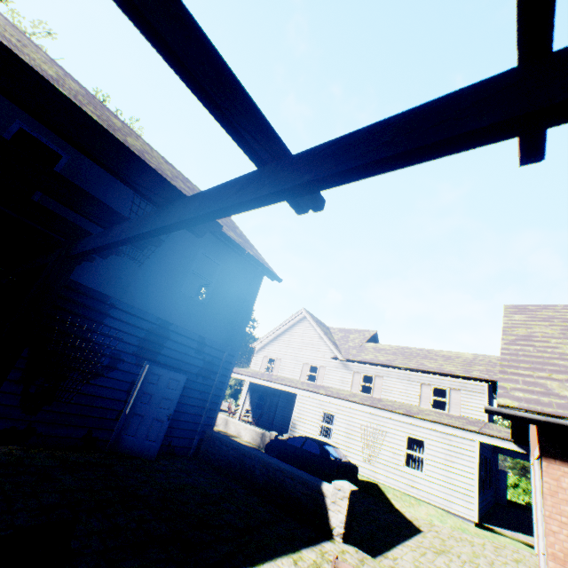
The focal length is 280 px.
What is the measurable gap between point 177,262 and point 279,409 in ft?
67.8

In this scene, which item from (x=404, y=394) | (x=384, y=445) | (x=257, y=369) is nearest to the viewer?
(x=384, y=445)

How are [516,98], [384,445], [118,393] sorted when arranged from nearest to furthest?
[516,98] → [118,393] → [384,445]

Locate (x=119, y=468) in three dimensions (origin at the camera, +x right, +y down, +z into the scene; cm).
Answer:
(-364, 407, 628)

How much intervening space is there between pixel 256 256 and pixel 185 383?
560 cm

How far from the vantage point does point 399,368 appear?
20.8 metres

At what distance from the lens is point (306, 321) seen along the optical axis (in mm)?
28188

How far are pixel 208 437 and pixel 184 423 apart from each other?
3.32ft

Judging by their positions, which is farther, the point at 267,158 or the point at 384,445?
the point at 384,445

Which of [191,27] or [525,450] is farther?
[525,450]

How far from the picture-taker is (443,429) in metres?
13.9

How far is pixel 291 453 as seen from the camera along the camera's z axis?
13.5m

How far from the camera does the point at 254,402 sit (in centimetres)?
2730

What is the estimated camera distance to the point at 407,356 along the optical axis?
22344mm

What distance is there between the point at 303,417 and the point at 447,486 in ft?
27.1

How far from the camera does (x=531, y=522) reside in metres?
16.0

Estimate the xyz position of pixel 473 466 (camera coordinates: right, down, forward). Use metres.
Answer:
(8.47, 8.15, 12.70)

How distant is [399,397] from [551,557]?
16.9 metres

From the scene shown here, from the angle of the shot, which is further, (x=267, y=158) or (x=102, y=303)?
(x=102, y=303)

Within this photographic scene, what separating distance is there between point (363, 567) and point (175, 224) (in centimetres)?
684

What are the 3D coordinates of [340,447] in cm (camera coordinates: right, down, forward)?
(322, 937, 1625)

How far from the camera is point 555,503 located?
4559 millimetres

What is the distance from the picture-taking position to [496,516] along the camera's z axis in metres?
14.4
